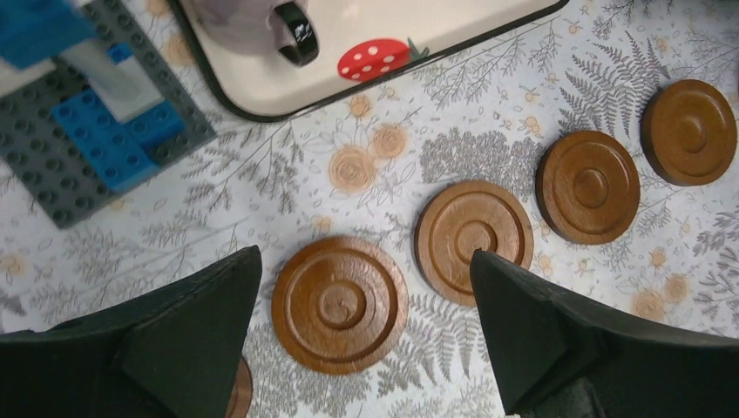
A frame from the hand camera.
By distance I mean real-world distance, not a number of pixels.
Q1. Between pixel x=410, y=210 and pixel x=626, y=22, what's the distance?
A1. My estimate is 30.7 centimeters.

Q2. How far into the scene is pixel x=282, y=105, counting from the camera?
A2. Depth: 30.1 centimeters.

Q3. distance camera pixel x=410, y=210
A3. I'd estimate 32.4 centimeters.

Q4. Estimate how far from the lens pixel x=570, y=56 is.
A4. Its depth is about 36.6 centimeters.

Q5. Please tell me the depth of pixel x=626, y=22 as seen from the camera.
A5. Approximately 38.2 centimeters.

